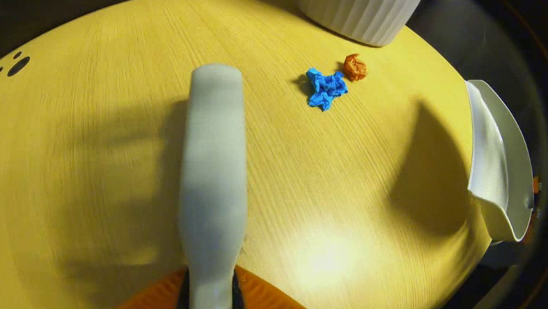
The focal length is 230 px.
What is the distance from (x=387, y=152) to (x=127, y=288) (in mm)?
300

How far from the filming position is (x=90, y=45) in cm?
20.1

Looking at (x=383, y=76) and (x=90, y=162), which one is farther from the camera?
(x=383, y=76)

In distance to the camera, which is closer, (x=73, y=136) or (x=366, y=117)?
(x=73, y=136)

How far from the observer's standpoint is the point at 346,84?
25.9 centimetres

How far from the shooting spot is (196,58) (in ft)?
0.733

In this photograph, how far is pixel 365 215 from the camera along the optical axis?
7.84 inches

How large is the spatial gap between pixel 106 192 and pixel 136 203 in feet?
0.107

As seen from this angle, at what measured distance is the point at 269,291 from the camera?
10.1cm

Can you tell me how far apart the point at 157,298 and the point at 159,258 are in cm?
6.8

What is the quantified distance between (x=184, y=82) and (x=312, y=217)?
192mm

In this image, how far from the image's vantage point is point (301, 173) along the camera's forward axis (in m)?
0.197

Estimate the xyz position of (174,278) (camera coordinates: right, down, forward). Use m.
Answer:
(-0.053, 0.083, 0.102)

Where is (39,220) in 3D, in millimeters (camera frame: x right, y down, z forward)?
(-217, 70, 112)

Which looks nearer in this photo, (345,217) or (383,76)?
(345,217)

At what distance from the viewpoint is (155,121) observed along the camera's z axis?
18.1cm

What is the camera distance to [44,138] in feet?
0.467

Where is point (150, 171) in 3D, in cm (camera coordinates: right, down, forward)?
(-10.1, 1.5, 16.4)

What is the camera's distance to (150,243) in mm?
140

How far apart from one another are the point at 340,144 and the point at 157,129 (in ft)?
0.583

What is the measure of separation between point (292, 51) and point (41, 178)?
33.9cm
